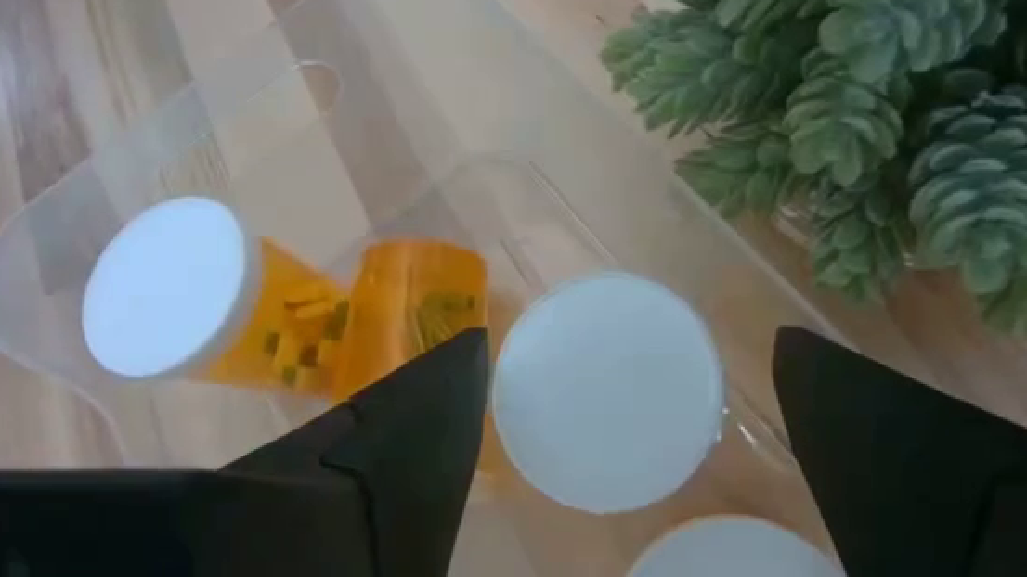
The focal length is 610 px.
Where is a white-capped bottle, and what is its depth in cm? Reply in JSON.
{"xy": [608, 392], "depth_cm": 11.2}
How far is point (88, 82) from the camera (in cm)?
27.7
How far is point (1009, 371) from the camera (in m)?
0.167
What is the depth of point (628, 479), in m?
0.106
